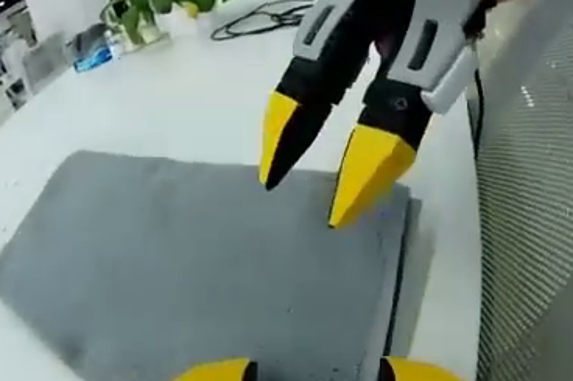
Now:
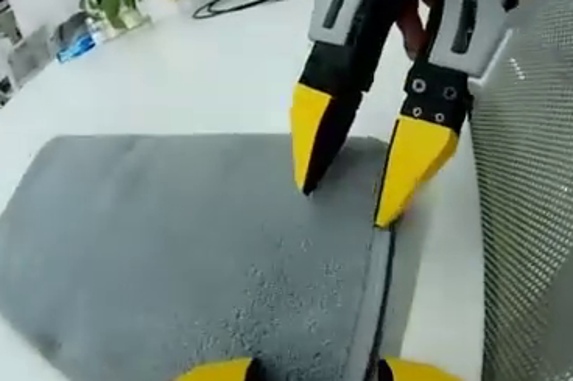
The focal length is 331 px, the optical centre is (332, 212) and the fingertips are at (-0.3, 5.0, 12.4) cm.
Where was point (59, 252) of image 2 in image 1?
[80, 262]
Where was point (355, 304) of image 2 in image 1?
[367, 326]
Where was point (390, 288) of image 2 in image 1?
[398, 304]
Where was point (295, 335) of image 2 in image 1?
[308, 346]
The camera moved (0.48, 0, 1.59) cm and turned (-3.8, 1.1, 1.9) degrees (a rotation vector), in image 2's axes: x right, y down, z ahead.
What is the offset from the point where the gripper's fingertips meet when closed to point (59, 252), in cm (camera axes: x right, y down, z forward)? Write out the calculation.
In image 1: (80, 262)
Lens distortion: too large to triangulate
Estimated depth: about 18.5 cm
Right of the camera: about -20.6 cm
Down from the camera: about 3.0 cm
From the fingertips = (right, down, depth) - fingertips = (-20.6, 3.0, 18.5) - (-0.3, 5.0, 12.4) = (-20.3, -2.0, 6.1) cm
If I closed now, would that point be between the fingertips? no
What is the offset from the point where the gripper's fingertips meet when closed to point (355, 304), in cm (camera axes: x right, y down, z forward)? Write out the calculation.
In image 1: (367, 326)
Lens distortion: too large to triangulate
Estimated depth: about 14.1 cm
Right of the camera = (x - centre x) * depth / focal length = (355 - 332) * 14.1 / 331 = 1.0 cm
Down from the camera = (y - centre y) * depth / focal length = (304 - 212) * 14.1 / 331 = 3.9 cm
From the fingertips = (right, down, depth) - fingertips = (1.0, 3.9, 14.1) - (-0.3, 5.0, 12.4) = (1.3, -1.1, 1.7) cm
If I closed now, would that point be between the fingertips? no
